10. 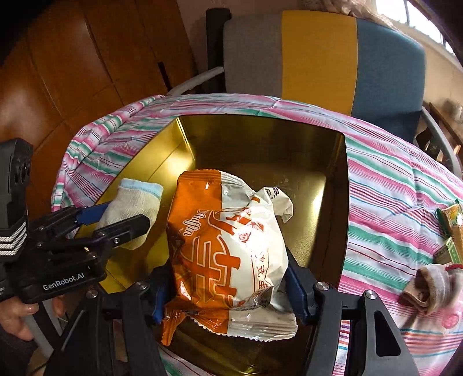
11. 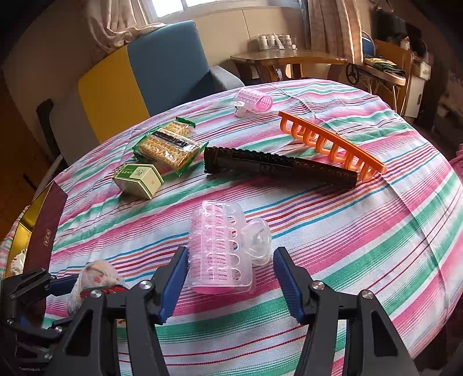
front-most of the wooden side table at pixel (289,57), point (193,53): the wooden side table at pixel (289,57)
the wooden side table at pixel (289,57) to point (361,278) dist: 81.9 cm
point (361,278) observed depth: 9.4 cm
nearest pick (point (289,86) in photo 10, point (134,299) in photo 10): point (134,299) in photo 10
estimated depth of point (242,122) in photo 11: 25.9 cm
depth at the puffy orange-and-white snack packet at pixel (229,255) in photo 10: 8.0 cm
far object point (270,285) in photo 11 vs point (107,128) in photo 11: point (107,128) in photo 11
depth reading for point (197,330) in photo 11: 9.9 cm
